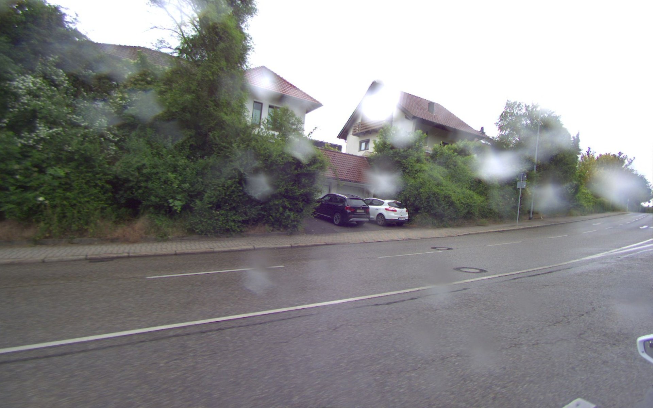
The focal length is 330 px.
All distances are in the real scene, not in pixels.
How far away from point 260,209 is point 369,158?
1205 cm

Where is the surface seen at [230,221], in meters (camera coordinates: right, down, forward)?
(-3.73, 0.53, 12.67)

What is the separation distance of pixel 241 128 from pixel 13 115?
681 cm

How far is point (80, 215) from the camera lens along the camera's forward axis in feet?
34.0

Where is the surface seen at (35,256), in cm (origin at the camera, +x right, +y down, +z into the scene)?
(-742, 121, 846)

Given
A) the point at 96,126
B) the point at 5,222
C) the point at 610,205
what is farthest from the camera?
the point at 610,205

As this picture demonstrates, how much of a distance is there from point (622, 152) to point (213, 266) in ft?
257

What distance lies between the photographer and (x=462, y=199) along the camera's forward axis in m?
20.8

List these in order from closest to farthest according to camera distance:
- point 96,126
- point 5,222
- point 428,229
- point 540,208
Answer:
point 5,222 → point 96,126 → point 428,229 → point 540,208

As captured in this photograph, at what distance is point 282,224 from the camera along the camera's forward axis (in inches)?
557

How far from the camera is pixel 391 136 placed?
74.4 ft

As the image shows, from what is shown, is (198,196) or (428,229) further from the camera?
(428,229)

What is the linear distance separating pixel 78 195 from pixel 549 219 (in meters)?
31.4

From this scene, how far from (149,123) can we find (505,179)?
77.9 ft

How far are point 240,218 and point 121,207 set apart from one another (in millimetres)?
4089

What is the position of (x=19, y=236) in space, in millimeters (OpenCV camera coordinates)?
(-8938, 846, 9685)

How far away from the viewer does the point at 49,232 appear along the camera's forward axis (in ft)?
32.9

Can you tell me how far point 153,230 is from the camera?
453 inches

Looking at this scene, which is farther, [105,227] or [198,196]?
[198,196]

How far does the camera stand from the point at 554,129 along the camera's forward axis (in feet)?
92.8

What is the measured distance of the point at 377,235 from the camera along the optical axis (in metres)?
15.0

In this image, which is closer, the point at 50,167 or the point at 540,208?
the point at 50,167

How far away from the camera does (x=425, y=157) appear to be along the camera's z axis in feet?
84.9
